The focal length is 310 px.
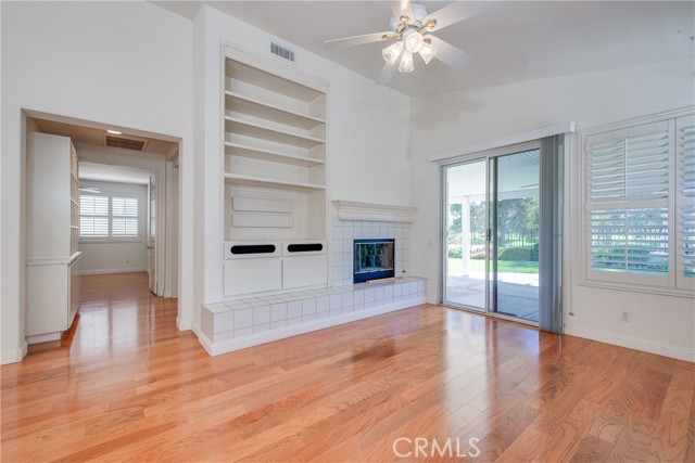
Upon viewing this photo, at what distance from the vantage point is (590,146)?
9.93 ft

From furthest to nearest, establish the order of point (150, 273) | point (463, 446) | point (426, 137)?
point (150, 273)
point (426, 137)
point (463, 446)

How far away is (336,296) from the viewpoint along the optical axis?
3426mm

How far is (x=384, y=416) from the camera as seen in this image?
1.74 meters

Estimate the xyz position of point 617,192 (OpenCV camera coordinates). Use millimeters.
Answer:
(2526, -366, 2867)

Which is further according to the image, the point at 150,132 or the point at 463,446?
the point at 150,132

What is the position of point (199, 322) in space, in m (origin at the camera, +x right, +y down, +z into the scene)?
(-1.43, 0.88, 2.96)

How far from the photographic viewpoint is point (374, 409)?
1.81m

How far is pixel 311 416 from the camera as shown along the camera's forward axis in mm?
1739

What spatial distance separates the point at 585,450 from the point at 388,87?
14.0 ft

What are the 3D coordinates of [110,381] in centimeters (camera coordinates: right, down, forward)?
(-164, 104, 212)

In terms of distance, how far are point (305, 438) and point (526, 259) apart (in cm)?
309

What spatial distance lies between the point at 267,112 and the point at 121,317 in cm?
297

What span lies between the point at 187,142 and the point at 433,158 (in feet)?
10.2

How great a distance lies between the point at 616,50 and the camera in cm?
261

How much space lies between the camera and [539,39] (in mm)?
2693

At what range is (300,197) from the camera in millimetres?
3918

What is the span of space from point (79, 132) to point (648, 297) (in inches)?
251

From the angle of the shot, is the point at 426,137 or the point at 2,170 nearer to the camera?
the point at 2,170

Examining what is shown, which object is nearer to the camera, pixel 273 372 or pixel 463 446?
pixel 463 446

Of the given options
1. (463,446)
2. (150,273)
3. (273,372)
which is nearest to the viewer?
(463,446)

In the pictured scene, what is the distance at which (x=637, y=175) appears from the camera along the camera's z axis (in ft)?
9.07

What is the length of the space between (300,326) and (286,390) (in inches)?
43.2
